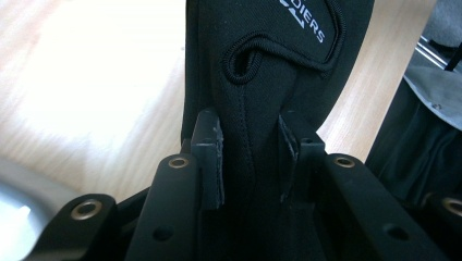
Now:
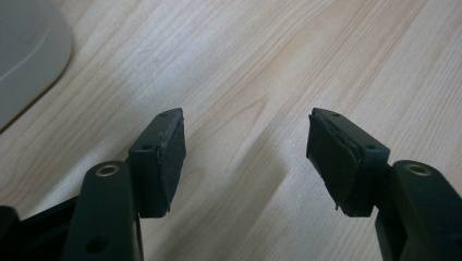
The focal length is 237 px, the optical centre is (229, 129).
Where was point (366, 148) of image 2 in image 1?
on the gripper
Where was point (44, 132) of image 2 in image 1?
out of view
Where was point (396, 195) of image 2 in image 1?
on the gripper
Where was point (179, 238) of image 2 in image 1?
out of view
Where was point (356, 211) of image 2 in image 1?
on the gripper
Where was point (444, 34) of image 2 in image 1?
hidden
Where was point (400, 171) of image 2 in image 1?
on the gripper
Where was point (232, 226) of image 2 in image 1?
out of view
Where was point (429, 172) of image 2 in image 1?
on the gripper
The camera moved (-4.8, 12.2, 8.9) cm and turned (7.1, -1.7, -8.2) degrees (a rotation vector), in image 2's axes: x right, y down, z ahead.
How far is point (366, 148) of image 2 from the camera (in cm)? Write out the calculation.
In image 1: it moves with the camera, so can't triangulate
Depth by eye ≈ 7.1 cm
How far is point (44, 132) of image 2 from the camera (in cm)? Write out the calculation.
In image 1: out of view, so can't triangulate
Depth by eye ≈ 10.5 cm
